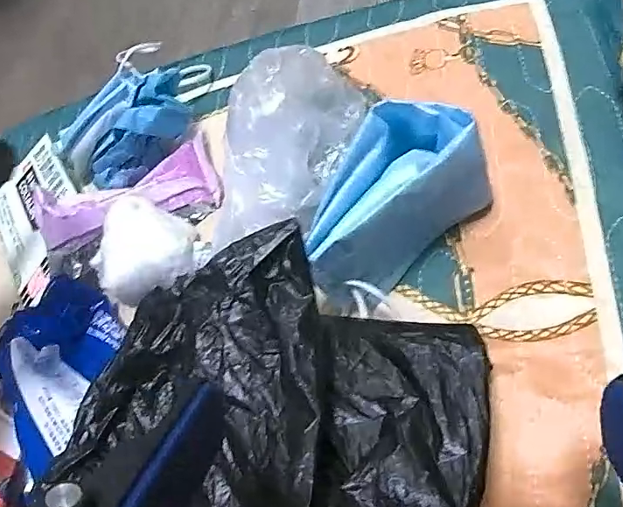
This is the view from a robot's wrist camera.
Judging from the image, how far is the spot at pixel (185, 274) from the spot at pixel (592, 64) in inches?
7.6

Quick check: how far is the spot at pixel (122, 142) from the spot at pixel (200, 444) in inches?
8.1

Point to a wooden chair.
Can't see any wooden chair

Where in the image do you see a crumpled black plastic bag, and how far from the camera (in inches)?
(324, 418), 6.0 inches

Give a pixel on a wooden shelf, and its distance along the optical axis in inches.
Not in this picture

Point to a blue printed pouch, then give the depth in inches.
(57, 365), 9.2 inches

